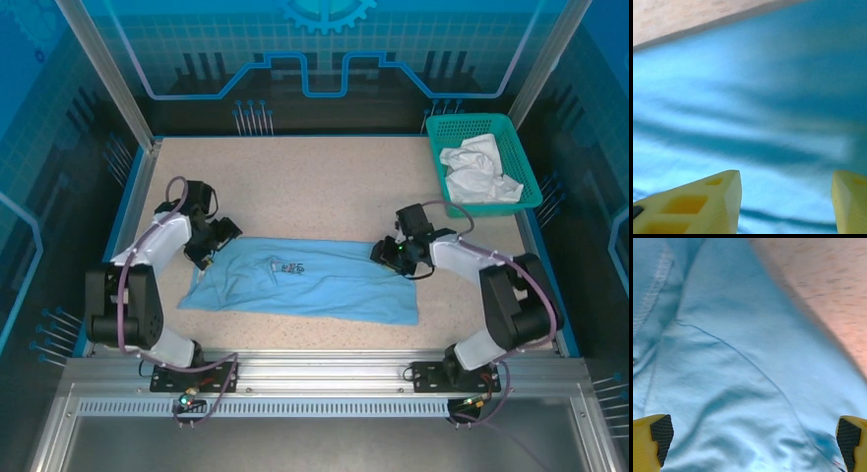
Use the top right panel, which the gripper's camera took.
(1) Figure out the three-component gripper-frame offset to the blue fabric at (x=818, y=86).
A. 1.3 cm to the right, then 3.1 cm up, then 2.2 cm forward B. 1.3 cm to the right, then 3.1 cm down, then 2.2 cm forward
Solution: A. 1.3 cm to the right, then 3.1 cm up, then 2.2 cm forward
